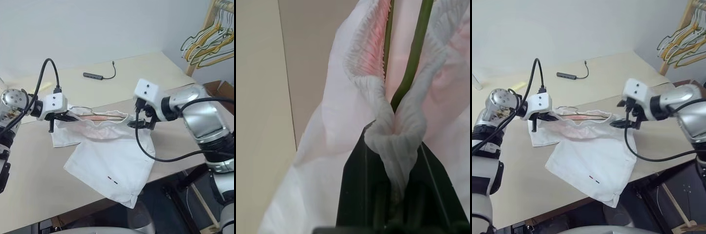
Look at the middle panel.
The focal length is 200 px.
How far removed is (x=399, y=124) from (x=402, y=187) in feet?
0.069

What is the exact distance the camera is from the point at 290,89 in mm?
277

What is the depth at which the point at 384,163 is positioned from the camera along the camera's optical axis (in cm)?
6.0

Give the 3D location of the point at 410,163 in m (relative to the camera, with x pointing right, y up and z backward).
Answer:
(0.018, -0.014, -0.060)

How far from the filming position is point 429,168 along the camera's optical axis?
0.193 feet

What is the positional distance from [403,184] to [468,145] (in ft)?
0.415

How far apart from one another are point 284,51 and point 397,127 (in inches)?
11.16

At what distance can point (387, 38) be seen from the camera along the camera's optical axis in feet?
0.409

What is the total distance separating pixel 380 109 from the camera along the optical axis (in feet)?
0.228

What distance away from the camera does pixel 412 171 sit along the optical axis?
6.0 centimetres

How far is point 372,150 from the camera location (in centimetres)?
6.3

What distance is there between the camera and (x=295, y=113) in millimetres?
263

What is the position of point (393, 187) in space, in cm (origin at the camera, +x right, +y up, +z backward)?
(1.2, -2.2, -6.0)

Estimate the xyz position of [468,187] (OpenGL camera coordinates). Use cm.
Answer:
(9.1, -5.5, -14.7)

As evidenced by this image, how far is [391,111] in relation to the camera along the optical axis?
6.9 cm

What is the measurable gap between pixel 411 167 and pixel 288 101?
252 millimetres
